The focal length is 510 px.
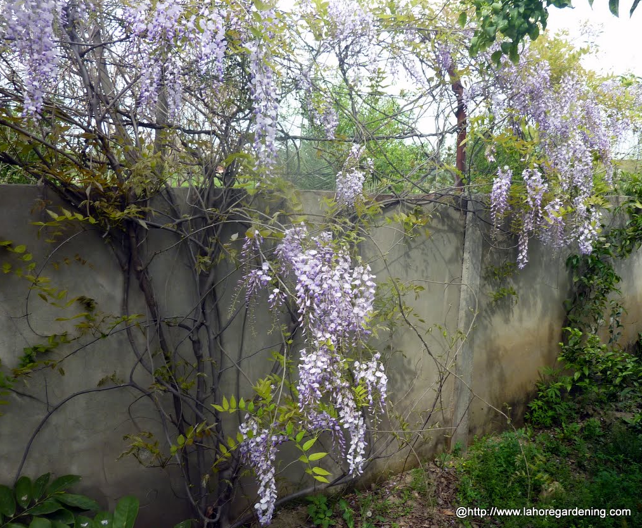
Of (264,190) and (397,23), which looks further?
(397,23)

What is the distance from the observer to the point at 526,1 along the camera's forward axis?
8.10 ft

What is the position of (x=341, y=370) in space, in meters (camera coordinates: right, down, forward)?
(0.10, 0.51, 2.44)

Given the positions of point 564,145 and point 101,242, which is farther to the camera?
point 564,145

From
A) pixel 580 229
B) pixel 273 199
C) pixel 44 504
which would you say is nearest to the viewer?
pixel 44 504

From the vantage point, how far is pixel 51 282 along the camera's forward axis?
215 cm

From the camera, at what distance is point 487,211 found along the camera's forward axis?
3.57m

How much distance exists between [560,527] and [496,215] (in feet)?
6.23

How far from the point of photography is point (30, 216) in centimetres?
208

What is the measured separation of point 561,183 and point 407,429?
195 cm

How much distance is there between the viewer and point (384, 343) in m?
3.07

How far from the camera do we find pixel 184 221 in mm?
2384

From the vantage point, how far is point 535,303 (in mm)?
4036

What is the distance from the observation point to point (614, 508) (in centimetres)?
279

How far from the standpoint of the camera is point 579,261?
423 centimetres

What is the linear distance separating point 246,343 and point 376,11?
2307 millimetres

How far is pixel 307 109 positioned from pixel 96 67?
1196 millimetres

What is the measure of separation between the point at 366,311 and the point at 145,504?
1387mm

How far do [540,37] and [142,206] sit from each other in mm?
3061

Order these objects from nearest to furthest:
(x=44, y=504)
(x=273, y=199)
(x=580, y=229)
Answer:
1. (x=44, y=504)
2. (x=273, y=199)
3. (x=580, y=229)

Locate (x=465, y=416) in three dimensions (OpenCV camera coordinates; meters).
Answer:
(1.01, 1.07, 3.53)

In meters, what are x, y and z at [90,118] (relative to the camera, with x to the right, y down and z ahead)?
(-1.01, -0.63, 2.20)

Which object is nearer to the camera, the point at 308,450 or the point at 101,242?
the point at 101,242
